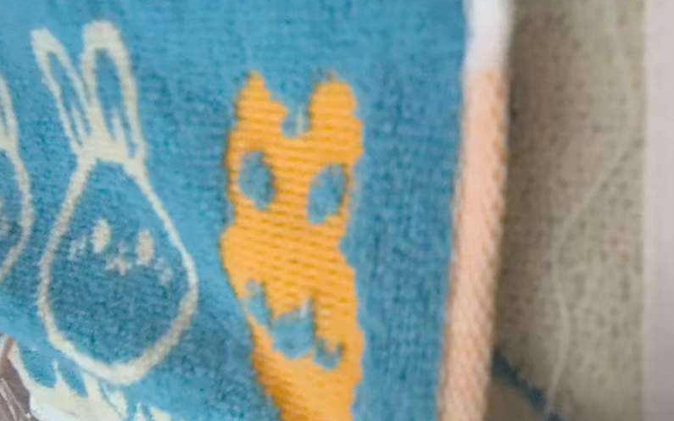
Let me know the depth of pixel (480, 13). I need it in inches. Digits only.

2.4

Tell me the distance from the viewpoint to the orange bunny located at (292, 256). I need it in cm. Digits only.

9.3

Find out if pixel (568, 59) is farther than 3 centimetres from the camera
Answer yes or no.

yes

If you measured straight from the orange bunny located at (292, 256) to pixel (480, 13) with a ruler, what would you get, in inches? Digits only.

1.8

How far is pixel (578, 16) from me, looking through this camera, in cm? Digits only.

5.8

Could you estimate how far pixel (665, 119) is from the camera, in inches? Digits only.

2.2

